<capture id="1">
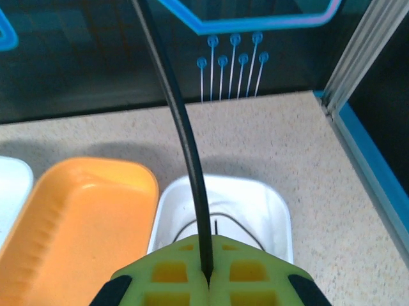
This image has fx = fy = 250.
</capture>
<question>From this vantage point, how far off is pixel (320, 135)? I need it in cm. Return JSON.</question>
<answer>{"value_cm": 45.5}</answer>
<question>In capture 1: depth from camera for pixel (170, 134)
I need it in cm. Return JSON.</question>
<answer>{"value_cm": 45.2}</answer>
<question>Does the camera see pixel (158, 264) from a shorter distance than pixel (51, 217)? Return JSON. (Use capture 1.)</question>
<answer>{"value": true}</answer>
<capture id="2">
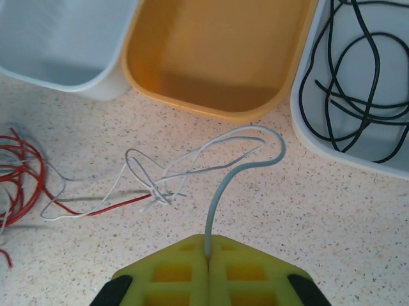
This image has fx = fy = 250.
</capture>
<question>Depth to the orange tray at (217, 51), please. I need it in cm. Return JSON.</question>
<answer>{"value_cm": 29.0}</answer>
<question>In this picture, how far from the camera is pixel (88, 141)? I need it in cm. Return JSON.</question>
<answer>{"value_cm": 30.6}</answer>
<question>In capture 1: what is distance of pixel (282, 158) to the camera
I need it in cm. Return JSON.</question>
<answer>{"value_cm": 42.7}</answer>
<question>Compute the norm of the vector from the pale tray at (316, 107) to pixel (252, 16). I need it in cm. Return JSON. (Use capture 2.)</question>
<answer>{"value_cm": 13.1}</answer>
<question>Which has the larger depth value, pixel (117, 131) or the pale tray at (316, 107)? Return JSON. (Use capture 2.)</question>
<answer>{"value": "pixel (117, 131)"}</answer>
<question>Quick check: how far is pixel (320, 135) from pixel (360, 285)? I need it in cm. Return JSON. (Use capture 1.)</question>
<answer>{"value_cm": 24.6}</answer>
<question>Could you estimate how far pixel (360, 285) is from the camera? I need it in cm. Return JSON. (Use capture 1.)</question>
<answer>{"value_cm": 32.2}</answer>
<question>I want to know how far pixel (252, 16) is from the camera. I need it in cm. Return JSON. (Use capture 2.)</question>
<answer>{"value_cm": 28.9}</answer>
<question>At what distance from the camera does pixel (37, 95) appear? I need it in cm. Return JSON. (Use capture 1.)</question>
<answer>{"value_cm": 42.8}</answer>
